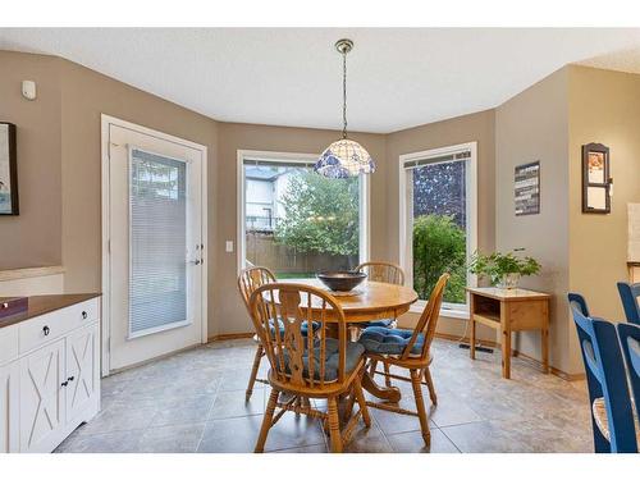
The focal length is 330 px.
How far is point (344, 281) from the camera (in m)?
2.10
